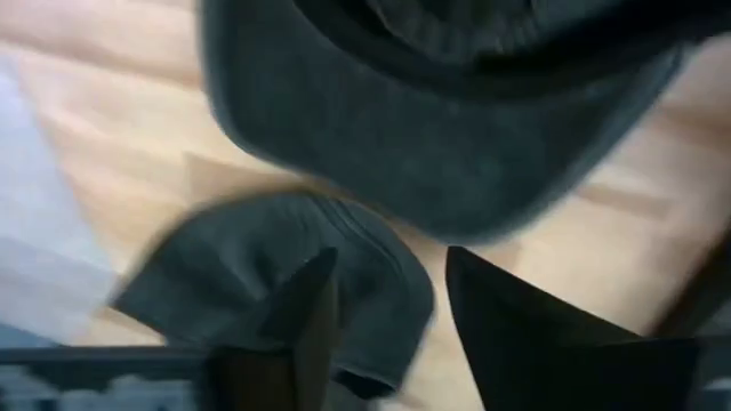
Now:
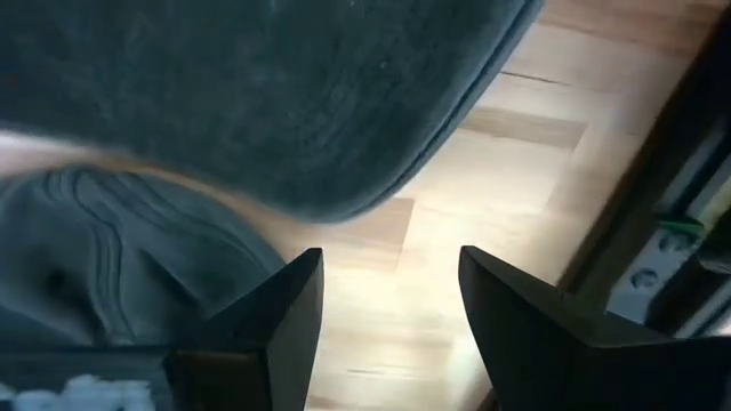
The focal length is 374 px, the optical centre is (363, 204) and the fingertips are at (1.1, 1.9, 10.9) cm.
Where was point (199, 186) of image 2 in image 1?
[378, 215]
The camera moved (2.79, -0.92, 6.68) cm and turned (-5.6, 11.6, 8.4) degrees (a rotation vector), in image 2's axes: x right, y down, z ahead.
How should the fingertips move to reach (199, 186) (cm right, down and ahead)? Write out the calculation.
In image 1: (378, 215)
Lens distortion: small
With the camera's turn undone = (378, 215) rotated by (5.6, -11.6, -8.4) degrees = (301, 182)
Shift in x = 301 - 199 = 102 px
Pixels from centre = 301 - 363 = -62 px
Depth = (focal length * move right - pixels from centre * move ahead) / shift = (374 * 2.79 - (-62) * 6.68) / 102 = (1043.46 - (-414.16)) / 102 = 1457.62 / 102 = 14.3 cm
Right of the camera = (x - centre x) * depth / focal length = (199 - 363) * 14.3 / 374 = -6.3 cm
Down from the camera = (y - centre y) * depth / focal length = (186 - 204) * 14.3 / 374 = -0.7 cm
From the fingertips = (right, down, depth) - fingertips = (-6.3, -0.7, 14.3) - (1.1, 1.9, 10.9) = (-7.4, -2.6, 3.4) cm
Is that point where the fingertips would close? no
